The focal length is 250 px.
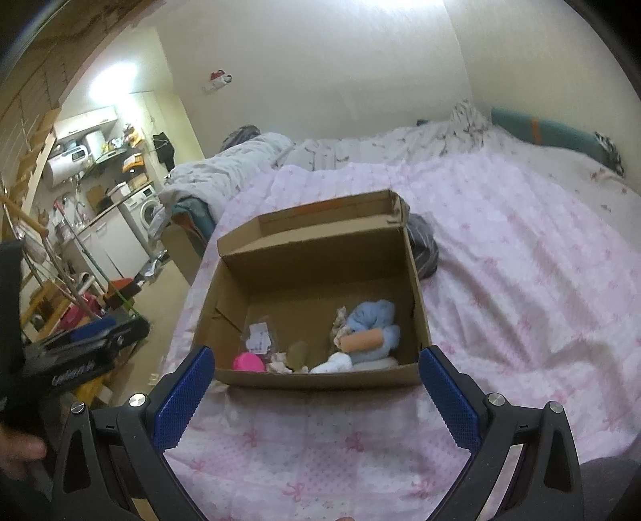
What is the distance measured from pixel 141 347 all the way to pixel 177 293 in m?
0.517

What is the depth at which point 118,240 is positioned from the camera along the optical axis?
1.989 meters

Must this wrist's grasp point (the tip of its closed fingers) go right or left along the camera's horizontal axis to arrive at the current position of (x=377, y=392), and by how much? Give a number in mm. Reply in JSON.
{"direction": "right", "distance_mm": 68}

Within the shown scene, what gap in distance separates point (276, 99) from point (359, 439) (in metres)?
1.838

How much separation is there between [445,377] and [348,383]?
0.183 m

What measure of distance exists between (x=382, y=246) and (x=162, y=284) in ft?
6.908

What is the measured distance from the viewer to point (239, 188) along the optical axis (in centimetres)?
80.8

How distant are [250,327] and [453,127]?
5.051 feet

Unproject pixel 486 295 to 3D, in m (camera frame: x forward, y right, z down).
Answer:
(0.307, 0.251, 0.026)

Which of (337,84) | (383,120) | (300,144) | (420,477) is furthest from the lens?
(383,120)

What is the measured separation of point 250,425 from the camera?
0.270 m

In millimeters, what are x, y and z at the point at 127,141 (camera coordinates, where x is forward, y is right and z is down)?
(2031, -2399, -1721)

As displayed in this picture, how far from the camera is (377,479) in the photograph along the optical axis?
0.184 metres

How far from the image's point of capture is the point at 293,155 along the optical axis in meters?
1.029

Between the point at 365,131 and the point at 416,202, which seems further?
the point at 365,131

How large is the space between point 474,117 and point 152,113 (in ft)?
12.202

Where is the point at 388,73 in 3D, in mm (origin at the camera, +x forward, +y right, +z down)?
(1168, 462, -1363)

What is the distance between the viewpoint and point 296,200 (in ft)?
2.655

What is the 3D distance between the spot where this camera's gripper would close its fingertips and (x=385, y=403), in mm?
177

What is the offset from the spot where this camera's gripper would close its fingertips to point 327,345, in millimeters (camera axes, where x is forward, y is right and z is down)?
(212, 11, 58)

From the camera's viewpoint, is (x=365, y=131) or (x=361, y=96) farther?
(x=365, y=131)

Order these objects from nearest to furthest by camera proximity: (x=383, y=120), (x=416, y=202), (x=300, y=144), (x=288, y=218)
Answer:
(x=288, y=218), (x=416, y=202), (x=300, y=144), (x=383, y=120)

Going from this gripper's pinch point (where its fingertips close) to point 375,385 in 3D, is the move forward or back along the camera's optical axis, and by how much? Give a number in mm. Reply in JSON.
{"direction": "forward", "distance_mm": 125}

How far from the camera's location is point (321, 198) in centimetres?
79.9

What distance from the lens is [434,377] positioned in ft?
0.296

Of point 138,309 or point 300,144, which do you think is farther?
point 138,309

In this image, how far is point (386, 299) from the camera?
1.186 feet
